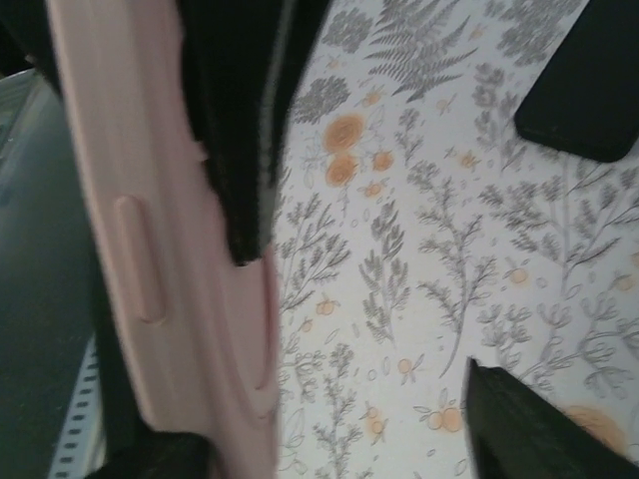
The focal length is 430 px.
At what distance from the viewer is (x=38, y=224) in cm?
60.8

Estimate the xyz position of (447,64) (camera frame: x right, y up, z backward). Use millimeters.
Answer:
(108, 148, -353)

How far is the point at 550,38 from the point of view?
31.0 cm

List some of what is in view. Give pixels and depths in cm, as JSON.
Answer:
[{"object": "phone", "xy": [618, 80], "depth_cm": 25.6}, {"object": "case", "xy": [166, 249], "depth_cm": 6.2}]

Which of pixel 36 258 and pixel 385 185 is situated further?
pixel 36 258

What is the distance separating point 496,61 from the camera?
12.86 inches

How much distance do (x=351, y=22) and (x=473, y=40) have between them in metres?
0.150

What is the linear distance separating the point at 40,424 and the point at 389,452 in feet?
1.154

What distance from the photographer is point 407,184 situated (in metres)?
0.322

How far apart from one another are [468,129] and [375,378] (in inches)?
7.59

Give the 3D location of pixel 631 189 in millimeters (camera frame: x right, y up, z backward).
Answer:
(183, 30, -235)

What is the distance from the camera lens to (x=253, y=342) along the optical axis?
0.095 metres

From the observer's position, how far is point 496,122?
0.997 feet

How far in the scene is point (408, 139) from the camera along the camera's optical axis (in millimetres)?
341

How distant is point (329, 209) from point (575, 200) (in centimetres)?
18.0

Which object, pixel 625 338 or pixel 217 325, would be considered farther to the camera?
pixel 625 338

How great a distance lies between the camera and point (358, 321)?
0.295m

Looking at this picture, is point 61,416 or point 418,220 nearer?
point 418,220
